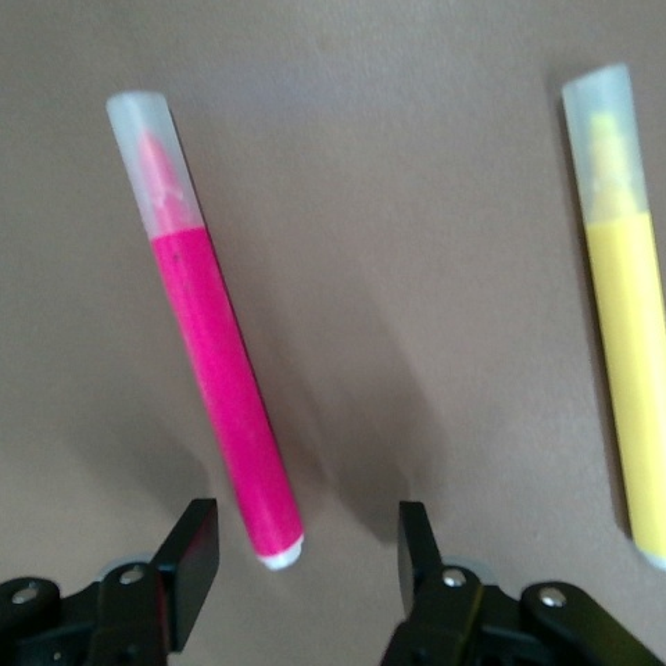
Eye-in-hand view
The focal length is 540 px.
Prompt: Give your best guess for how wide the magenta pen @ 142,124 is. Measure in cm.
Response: 1.4 cm

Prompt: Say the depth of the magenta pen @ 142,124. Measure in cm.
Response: 13.9 cm

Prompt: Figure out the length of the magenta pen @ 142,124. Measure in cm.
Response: 13.4 cm

